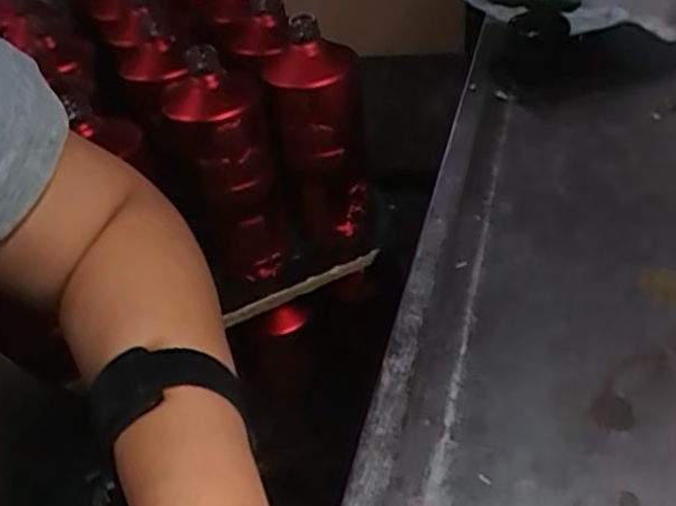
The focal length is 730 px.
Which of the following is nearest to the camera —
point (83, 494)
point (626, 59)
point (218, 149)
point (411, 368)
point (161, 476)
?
point (161, 476)

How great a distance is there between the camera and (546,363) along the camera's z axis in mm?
436

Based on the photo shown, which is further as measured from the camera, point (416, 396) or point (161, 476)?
point (416, 396)

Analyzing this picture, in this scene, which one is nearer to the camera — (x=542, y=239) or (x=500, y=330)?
(x=500, y=330)

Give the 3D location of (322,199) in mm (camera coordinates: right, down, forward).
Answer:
(-15, -53, 717)

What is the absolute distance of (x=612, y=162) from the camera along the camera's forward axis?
590mm

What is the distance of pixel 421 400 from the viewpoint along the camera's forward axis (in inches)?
15.95

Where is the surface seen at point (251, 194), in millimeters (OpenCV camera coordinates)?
(-79, -53, 665)

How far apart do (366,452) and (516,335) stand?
13.5 centimetres

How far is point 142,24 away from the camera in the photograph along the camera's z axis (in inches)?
29.10

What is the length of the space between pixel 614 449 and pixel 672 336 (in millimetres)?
103

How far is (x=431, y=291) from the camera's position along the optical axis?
1.554 feet

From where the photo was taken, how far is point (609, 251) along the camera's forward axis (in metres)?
0.52

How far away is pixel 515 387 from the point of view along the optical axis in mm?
417

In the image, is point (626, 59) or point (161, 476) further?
point (626, 59)

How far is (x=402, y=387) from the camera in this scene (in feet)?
1.35

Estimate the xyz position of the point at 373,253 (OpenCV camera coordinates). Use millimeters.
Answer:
(35, 1, 720)

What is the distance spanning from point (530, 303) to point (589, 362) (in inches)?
2.35

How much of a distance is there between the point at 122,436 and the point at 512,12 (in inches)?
28.74

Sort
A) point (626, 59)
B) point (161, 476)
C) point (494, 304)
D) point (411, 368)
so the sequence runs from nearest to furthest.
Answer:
point (161, 476) < point (411, 368) < point (494, 304) < point (626, 59)

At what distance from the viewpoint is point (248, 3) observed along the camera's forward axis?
75.6 cm

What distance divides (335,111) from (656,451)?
399 mm

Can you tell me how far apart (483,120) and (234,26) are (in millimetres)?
285
